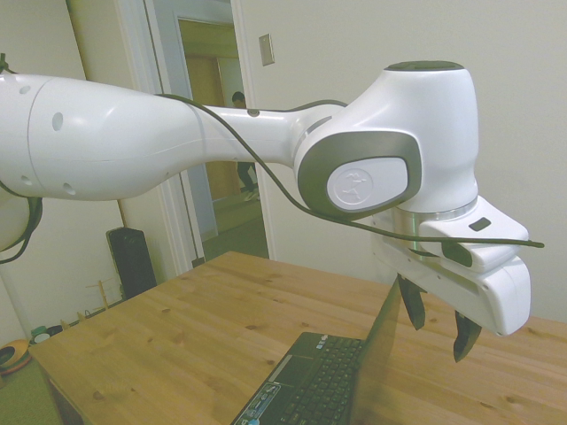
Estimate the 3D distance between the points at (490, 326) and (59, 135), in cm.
41.0
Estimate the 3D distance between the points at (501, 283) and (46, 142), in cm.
38.8
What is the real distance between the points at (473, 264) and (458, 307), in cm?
8.5
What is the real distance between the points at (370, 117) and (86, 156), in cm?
23.2
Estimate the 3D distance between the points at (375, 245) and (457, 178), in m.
0.176
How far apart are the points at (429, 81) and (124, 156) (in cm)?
25.5
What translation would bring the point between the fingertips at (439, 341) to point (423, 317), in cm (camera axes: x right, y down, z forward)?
-1.1, -2.3, 2.6
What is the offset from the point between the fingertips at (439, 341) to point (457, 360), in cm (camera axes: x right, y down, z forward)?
0.5, 1.0, -3.7
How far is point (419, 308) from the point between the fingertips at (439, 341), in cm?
4.6
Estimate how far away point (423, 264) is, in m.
0.387
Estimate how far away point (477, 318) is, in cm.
34.1
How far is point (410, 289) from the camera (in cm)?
44.5
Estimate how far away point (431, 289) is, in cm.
39.2
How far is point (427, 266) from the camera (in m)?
0.382
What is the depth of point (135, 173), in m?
0.304
